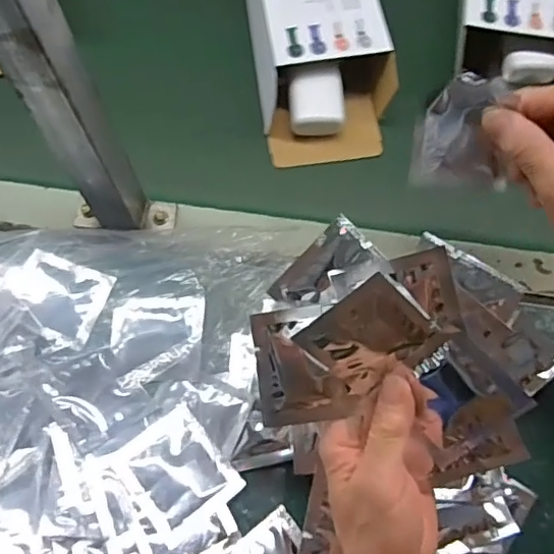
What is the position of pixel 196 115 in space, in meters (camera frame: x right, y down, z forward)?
(-0.095, -0.190, 0.677)

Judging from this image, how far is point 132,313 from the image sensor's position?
43.5 cm

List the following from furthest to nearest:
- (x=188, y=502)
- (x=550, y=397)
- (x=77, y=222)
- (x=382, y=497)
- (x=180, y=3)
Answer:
(x=180, y=3) > (x=77, y=222) > (x=550, y=397) > (x=188, y=502) > (x=382, y=497)

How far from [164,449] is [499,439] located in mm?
213

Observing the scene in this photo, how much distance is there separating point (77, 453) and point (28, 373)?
0.070 meters

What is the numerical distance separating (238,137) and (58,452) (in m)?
0.429

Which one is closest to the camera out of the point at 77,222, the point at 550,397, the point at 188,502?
the point at 188,502

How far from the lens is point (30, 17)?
0.264 m

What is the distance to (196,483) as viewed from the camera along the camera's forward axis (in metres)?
0.385

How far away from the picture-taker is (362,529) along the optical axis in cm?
31.5

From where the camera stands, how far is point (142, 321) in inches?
17.03

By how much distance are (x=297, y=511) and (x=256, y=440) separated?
5.5cm

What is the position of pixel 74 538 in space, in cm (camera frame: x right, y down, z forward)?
(-12.4, 16.0, 35.2)

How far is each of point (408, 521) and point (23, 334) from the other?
11.66 inches

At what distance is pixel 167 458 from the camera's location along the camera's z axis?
38.5 centimetres

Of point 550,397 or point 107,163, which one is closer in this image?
point 107,163

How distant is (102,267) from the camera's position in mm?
452

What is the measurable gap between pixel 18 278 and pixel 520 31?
1.494 feet

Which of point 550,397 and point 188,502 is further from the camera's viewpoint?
point 550,397

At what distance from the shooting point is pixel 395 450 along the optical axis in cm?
31.6

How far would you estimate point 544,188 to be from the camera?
1.076 feet

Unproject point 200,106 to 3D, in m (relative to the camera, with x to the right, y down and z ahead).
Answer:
(-0.090, -0.201, 0.675)
